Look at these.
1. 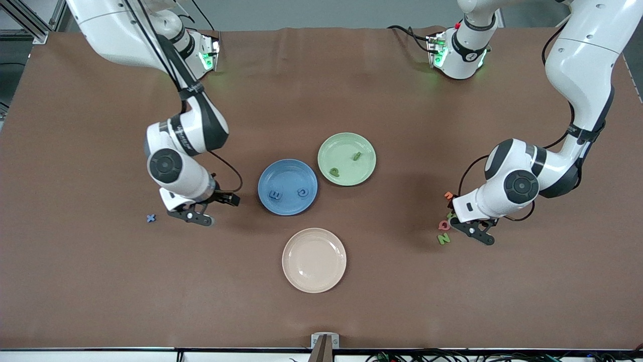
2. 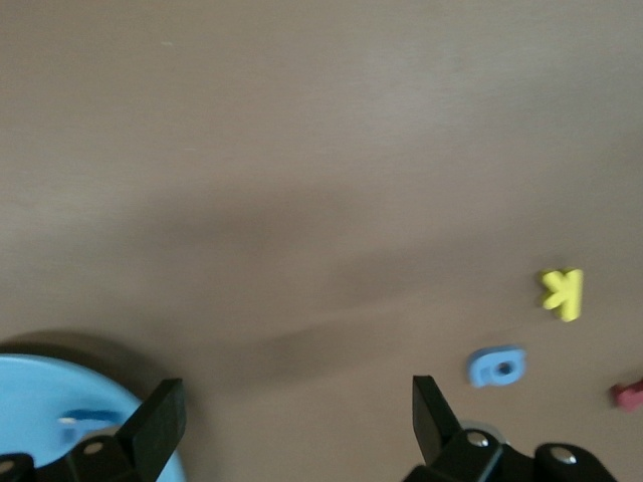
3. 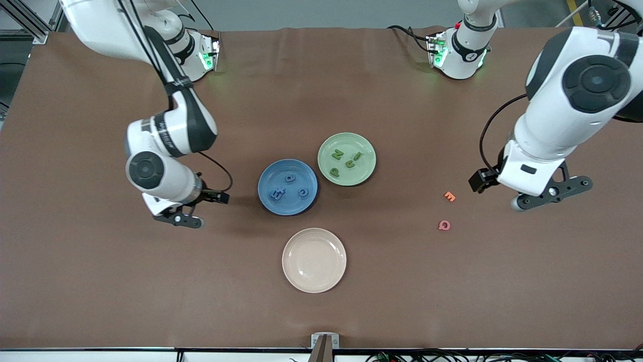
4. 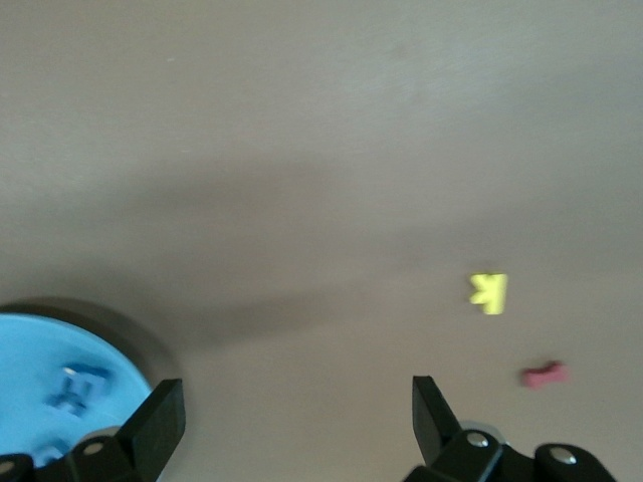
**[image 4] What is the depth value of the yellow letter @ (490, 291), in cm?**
29.4 cm.

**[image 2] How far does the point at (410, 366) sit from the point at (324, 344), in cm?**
5.9 cm.

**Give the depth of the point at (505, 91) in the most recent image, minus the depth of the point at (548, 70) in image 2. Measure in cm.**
4.3 cm.

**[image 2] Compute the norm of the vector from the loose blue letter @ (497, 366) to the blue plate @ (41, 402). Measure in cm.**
29.4 cm.

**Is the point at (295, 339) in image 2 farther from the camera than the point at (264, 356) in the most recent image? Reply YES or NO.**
NO.

